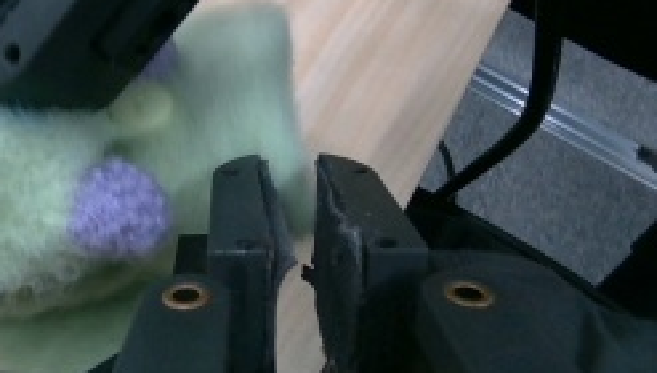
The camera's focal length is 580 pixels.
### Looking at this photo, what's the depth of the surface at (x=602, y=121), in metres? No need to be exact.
About 1.56m.

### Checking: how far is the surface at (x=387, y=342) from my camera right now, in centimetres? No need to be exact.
About 7cm.

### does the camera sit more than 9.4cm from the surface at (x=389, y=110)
Yes.

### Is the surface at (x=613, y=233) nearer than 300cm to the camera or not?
Yes.

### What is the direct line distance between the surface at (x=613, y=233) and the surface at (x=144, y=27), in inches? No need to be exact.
About 57in.

